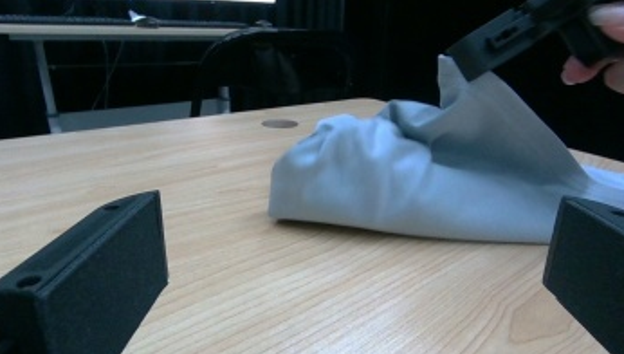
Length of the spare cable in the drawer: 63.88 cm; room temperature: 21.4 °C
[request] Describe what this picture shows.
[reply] A crumpled pale blue-grey cloth lies on a light wooden table, with one part raised to a point near a black device held by a hand, and dark gripper jaws at the lower left and right edges.
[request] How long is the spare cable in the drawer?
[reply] 63.88 cm
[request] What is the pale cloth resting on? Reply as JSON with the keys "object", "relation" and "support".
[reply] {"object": "pale cloth", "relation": "on", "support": "wooden table"}
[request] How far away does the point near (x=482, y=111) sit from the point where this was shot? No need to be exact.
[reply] 26 cm
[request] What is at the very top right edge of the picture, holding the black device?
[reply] a person's fingers
